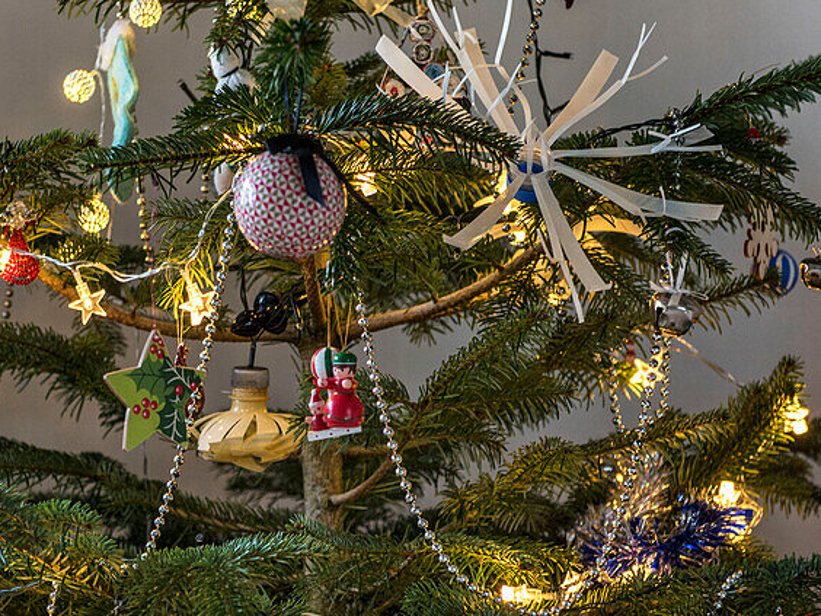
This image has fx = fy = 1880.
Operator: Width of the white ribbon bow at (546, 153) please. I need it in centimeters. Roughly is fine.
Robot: 18 centimeters wide.
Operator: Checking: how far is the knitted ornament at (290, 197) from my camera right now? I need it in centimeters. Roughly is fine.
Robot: Somewhere near 87 centimeters.
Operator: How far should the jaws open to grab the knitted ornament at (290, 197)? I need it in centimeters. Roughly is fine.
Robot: Approximately 6 centimeters.
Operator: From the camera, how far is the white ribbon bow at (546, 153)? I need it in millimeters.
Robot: Looks like 936 millimeters.
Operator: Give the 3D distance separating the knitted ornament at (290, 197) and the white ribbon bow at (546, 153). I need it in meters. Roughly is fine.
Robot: 0.15 meters or so.
